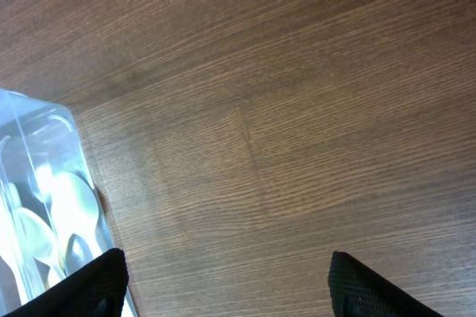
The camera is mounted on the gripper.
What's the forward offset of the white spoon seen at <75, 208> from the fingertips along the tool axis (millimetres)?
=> Approximately 154 millimetres.
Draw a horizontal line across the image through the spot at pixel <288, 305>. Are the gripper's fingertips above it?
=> Yes.
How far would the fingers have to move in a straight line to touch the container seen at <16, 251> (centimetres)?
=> Around 28.2 centimetres to the container seen at <16, 251>.
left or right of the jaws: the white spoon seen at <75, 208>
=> Easy: left.
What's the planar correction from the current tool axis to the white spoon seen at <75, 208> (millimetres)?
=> Move 145 millimetres left and 84 millimetres down.
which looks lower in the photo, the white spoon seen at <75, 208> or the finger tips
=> In the photo, the finger tips appear lower than the white spoon seen at <75, 208>.
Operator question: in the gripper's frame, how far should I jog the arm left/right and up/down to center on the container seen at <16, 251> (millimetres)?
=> The gripper should go 207 millimetres left and 127 millimetres down.
